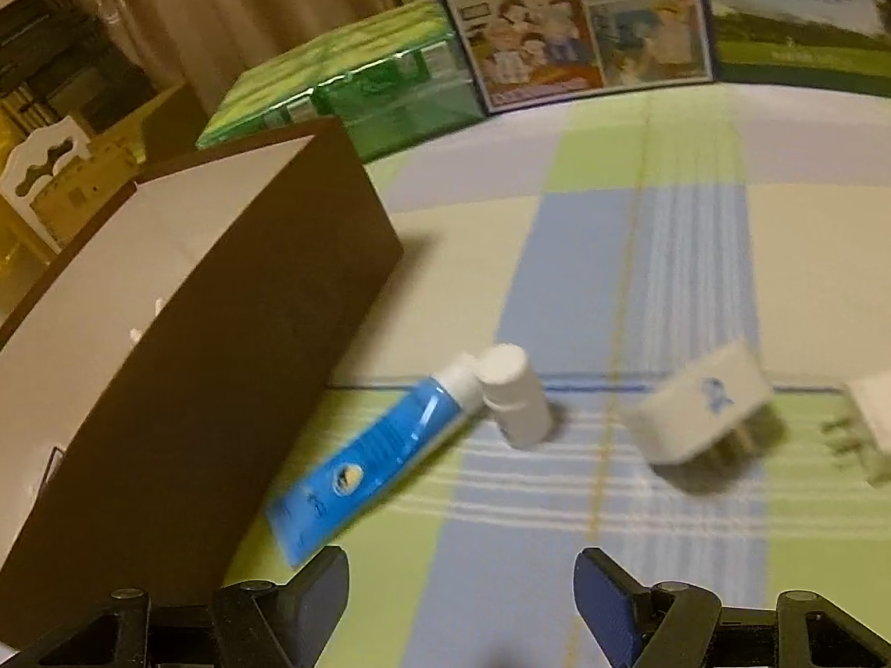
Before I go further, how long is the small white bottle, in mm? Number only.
51

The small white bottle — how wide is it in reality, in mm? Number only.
26

